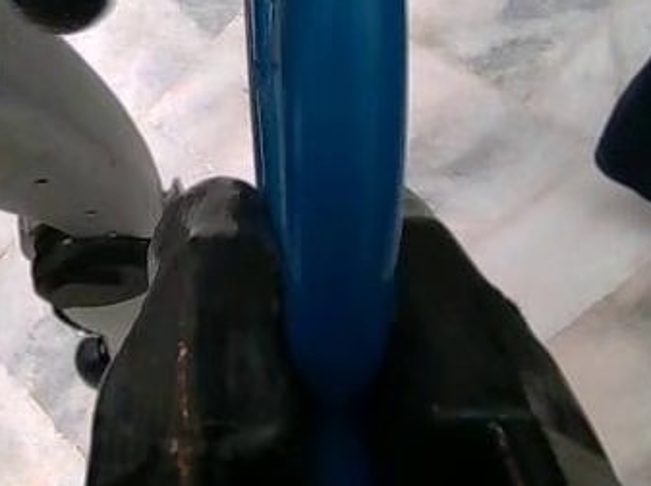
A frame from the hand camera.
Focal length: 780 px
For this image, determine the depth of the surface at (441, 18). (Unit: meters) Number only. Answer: 0.954
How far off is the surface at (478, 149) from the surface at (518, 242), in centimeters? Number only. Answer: 11.6
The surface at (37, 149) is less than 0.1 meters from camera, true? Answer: no
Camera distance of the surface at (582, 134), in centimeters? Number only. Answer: 88.2
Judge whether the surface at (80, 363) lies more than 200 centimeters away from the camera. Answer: no
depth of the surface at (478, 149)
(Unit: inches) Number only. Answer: 34.7
